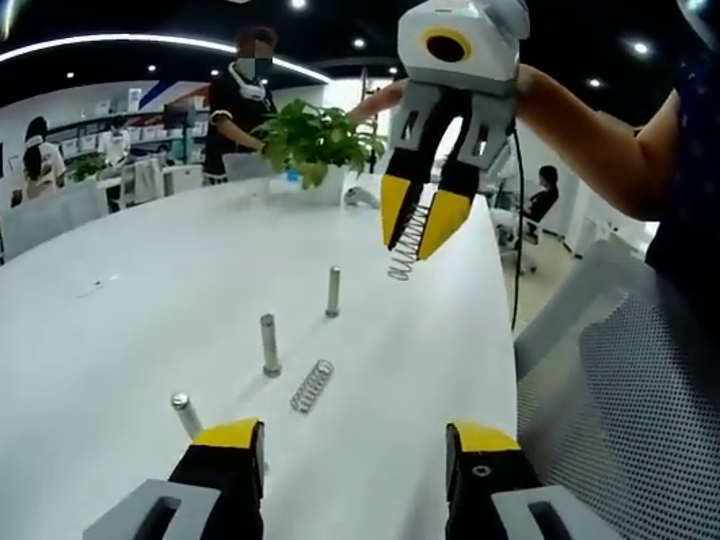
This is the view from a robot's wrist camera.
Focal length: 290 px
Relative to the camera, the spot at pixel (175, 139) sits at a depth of 299.0 cm.
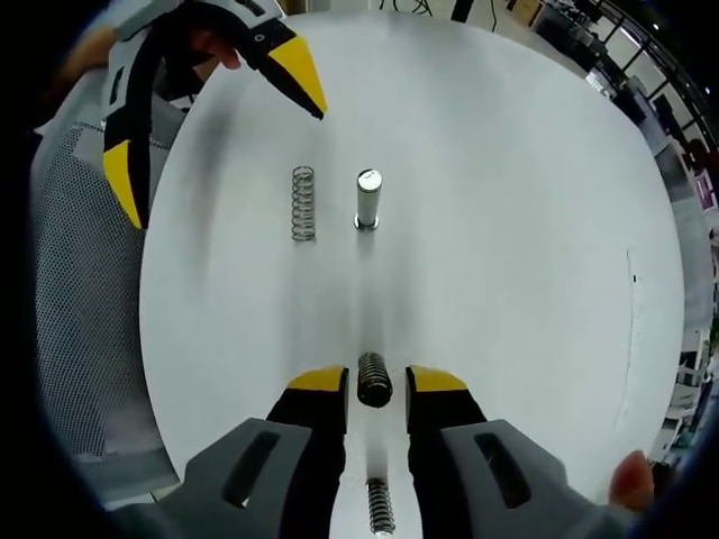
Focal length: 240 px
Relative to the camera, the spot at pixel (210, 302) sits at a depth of 14.5 cm.
